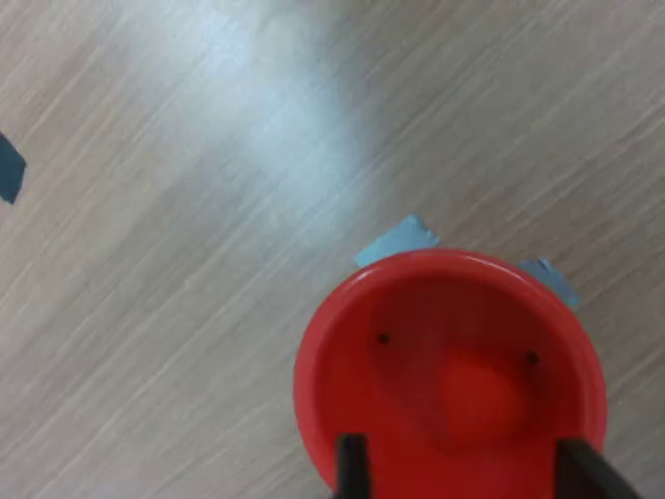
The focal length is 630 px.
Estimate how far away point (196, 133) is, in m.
0.288
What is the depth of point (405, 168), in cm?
26.5
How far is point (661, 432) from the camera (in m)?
0.252
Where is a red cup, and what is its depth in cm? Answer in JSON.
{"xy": [447, 364], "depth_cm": 26.5}
